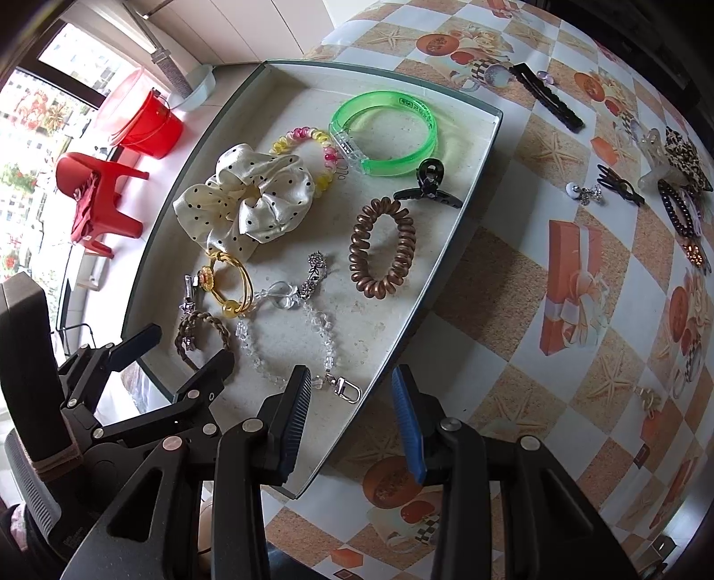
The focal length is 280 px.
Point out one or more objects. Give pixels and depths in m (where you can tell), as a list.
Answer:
- clear beaded chain (286,339)
- checked patterned worktop (513,268): 0.154 m
- long black barrette (547,96)

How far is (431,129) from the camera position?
0.153 metres

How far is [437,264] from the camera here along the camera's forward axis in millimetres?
134

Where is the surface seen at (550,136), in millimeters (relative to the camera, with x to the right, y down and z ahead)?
(163, -137, 146)

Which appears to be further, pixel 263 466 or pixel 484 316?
pixel 484 316

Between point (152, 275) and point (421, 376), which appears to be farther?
point (152, 275)

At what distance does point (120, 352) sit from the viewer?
0.477 feet

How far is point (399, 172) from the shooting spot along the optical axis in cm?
16.3

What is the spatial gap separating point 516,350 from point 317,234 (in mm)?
152

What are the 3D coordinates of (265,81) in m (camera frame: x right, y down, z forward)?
(-0.077, -0.206, 0.182)

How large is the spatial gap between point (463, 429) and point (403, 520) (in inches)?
6.07

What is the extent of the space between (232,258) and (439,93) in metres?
0.182

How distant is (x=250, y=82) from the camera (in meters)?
0.172

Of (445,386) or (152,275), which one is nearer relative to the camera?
(445,386)

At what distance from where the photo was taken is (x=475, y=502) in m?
0.047

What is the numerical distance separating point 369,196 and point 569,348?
17.2 cm

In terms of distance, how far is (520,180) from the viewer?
0.154m

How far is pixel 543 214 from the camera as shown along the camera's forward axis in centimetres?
14.9
